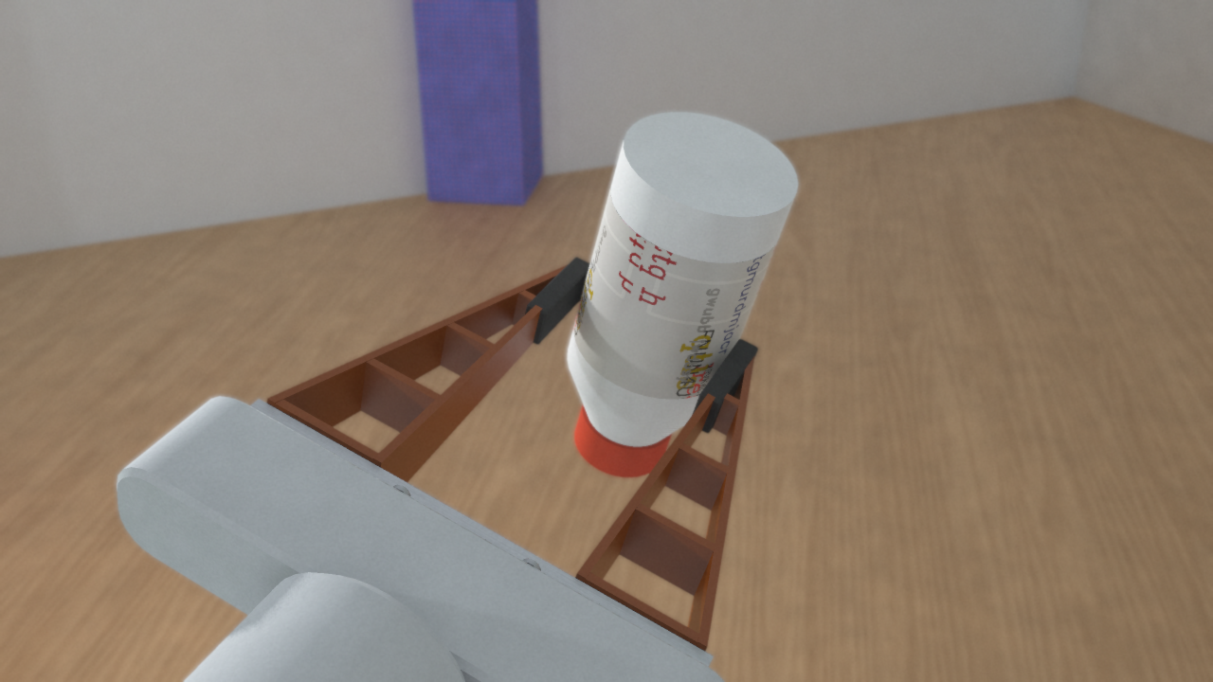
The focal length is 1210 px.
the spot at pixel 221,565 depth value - 26.1 centimeters.
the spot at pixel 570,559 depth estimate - 164.6 centimeters.
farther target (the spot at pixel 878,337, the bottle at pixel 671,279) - The spot at pixel 878,337.
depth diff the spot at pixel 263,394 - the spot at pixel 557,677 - 182.1 centimeters.
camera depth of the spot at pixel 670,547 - 28.8 centimeters.
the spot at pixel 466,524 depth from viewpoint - 27.1 centimeters.
